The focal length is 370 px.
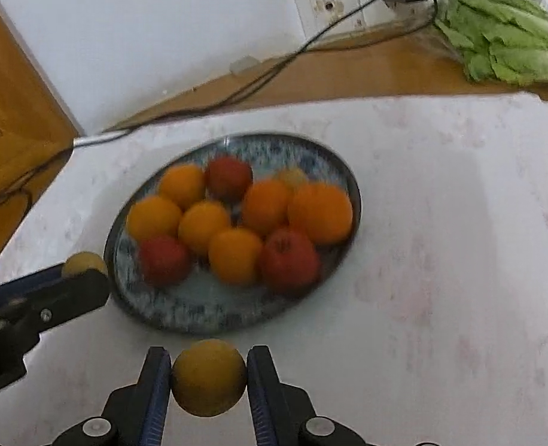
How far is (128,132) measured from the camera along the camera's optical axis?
1.324ft

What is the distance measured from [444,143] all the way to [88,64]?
400 mm

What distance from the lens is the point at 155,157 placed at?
13.82 inches

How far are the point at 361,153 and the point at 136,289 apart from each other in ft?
0.62

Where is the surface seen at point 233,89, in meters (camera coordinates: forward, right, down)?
(0.419, -0.044, -0.159)

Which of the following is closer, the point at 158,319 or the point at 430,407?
the point at 430,407

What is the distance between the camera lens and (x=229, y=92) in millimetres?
414

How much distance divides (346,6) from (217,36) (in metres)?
0.17

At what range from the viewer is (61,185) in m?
0.36

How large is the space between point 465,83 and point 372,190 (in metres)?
0.19

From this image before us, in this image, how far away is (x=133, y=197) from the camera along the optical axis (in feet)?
0.90

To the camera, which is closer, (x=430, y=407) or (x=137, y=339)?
(x=430, y=407)

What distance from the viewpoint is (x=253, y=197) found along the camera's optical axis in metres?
0.21

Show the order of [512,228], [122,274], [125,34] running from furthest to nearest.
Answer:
[125,34] > [122,274] > [512,228]

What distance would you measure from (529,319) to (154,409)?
0.596 ft

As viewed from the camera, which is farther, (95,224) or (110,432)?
(95,224)

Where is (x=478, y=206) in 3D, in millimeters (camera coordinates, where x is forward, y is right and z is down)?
(213, 133, -14)

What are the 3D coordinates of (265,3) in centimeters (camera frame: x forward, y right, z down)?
(40.9, 0.1, -27.7)

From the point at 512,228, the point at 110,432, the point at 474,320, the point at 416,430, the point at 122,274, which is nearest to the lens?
the point at 110,432

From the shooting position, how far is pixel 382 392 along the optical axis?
0.15 meters

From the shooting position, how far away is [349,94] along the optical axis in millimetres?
346

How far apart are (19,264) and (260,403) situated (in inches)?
12.11

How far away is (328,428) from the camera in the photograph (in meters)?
0.07
